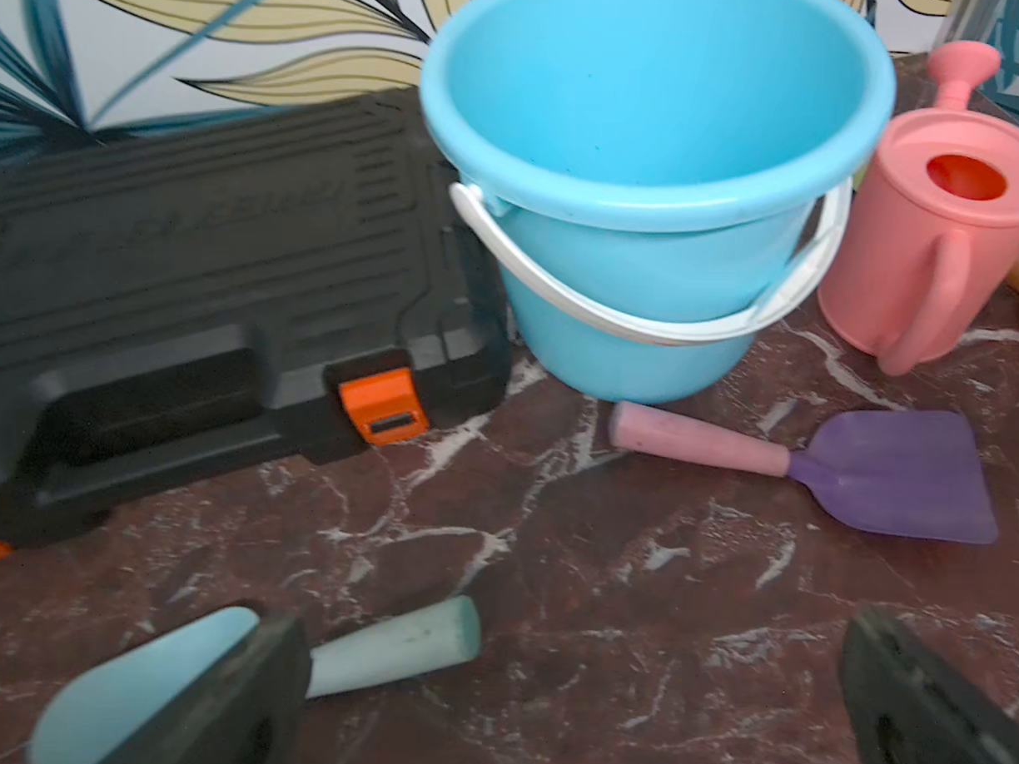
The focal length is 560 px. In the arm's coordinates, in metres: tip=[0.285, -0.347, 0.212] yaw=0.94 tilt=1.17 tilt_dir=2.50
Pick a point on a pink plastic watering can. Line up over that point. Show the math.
Pink plastic watering can: pixel (966, 183)
Where the gripper would land: (563, 750)
Gap right in the picture ≈ 0.230 m
Gap up in the picture ≈ 0.238 m
Picture right, in the arm's axes = (cos(yaw), sin(yaw)) = (cos(0.94), sin(0.94)) = (0.590, 0.808)
Picture up, in the arm's axes = (-sin(yaw), cos(yaw)) = (-0.808, 0.590)
Move = gap right × picture right + gap up × picture up = 0.230 × (0.590, 0.808) + 0.238 × (-0.808, 0.590) = (-0.057, 0.326) m
Target = tip + move = (0.285, -0.347) + (-0.057, 0.326) = (0.228, -0.021) m
Distance to move = √((-0.057)² + 0.326²) = 0.331 m
Lined up before the move (within 0.02 m)? 0.331 ≥ 0.02, so no
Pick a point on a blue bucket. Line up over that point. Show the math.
Blue bucket: pixel (655, 96)
Where the gripper would land: (563, 750)
Gap right in the picture ≈ 0.059 m
Gap up in the picture ≈ 0.326 m
Picture right, in the arm's axes = (cos(yaw), sin(yaw)) = (cos(0.94), sin(0.94)) = (0.590, 0.808)
Picture up, in the arm's axes = (-sin(yaw), cos(yaw)) = (-0.808, 0.590)
Move = gap right × picture right + gap up × picture up = 0.059 × (0.590, 0.808) + 0.326 × (-0.808, 0.590) = (-0.229, 0.240) m
Target = tip + move = (0.285, -0.347) + (-0.229, 0.240) = (0.056, -0.107) m
Distance to move = √((-0.229)² + 0.240²) = 0.332 m
Lined up before the move (within 0.02 m)? 0.332 ≥ 0.02, so no
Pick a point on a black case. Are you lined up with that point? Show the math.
Black case: pixel (134, 308)
Where the gripper would land: (563, 750)
Gap right in the picture ≈ -0.248 m
Gap up in the picture ≈ 0.188 m
Picture right, in the arm's axes = (cos(yaw), sin(yaw)) = (cos(0.94), sin(0.94)) = (0.590, 0.808)
Picture up, in the arm's axes = (-sin(yaw), cos(yaw)) = (-0.808, 0.590)
Move = gap right × picture right + gap up × picture up = -0.248 × (0.590, 0.808) + 0.188 × (-0.808, 0.590) = (-0.298, -0.089) m
Target = tip + move = (0.285, -0.347) + (-0.298, -0.089) = (-0.013, -0.436) m
Distance to move = √((-0.298)² + (-0.089)²) = 0.311 m
Lined up (within 0.02 m)? 0.311 ≥ 0.02, so no
